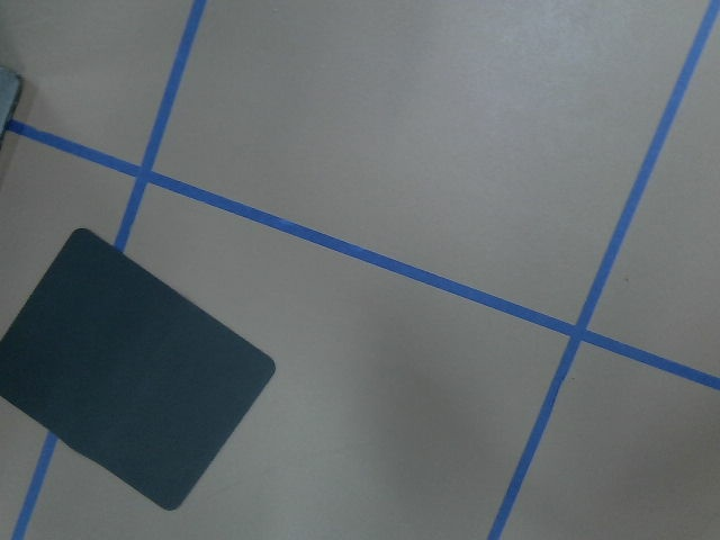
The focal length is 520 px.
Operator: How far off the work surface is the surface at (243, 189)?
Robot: 0.000 metres
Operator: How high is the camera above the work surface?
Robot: 0.441 metres
